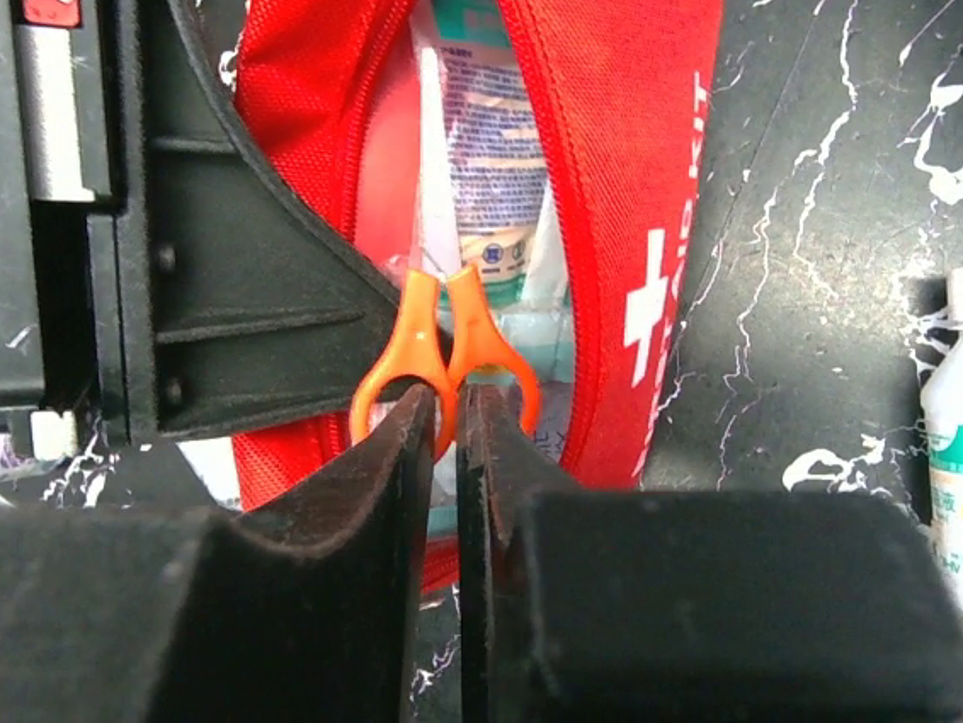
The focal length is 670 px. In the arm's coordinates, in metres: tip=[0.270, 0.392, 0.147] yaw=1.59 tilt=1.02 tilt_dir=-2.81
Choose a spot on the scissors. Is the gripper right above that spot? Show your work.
Scissors: at (410, 356)
Where the gripper would land: (446, 396)
Error right in the image ≈ -0.006 m
Error up in the image ≈ 0.008 m
Image right, in the arm's axes = (cos(yaw), sin(yaw)) = (cos(1.59), sin(1.59)) = (-0.019, 1.000)
Image up, in the arm's axes = (-sin(yaw), cos(yaw)) = (-1.000, -0.019)
Move = error right · image right + error up · image up = -0.006 · (-0.019, 1.000) + 0.008 · (-1.000, -0.019) = (-0.008, -0.006) m
Goal = tip + move = (0.270, 0.392) + (-0.008, -0.006) = (0.262, 0.386) m
Length of the move = √((-0.008)² + (-0.006)²) = 0.010 m
Lined up (within 0.02 m)? 0.010 < 0.02, so yes
